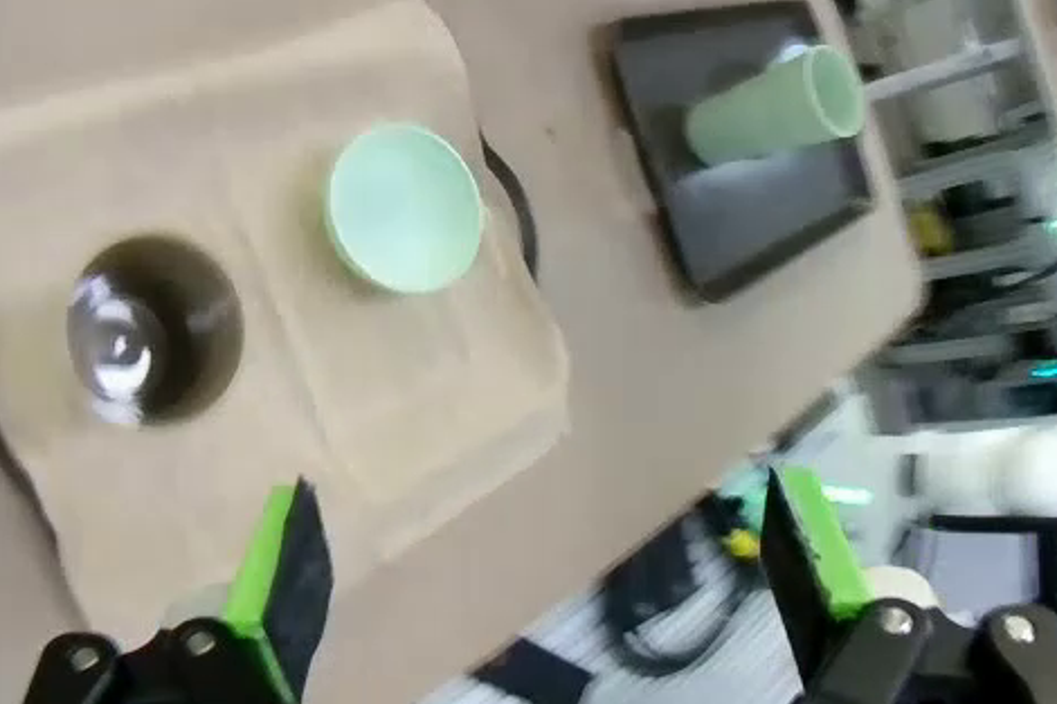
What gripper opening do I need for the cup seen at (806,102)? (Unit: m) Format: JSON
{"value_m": 0.075}
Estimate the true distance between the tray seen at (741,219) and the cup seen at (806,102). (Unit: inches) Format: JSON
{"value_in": 7.4}
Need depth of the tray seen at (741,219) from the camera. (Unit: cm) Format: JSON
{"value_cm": 84.3}
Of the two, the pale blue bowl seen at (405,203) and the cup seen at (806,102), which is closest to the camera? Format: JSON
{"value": "pale blue bowl"}
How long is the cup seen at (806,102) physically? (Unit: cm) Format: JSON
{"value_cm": 17.6}
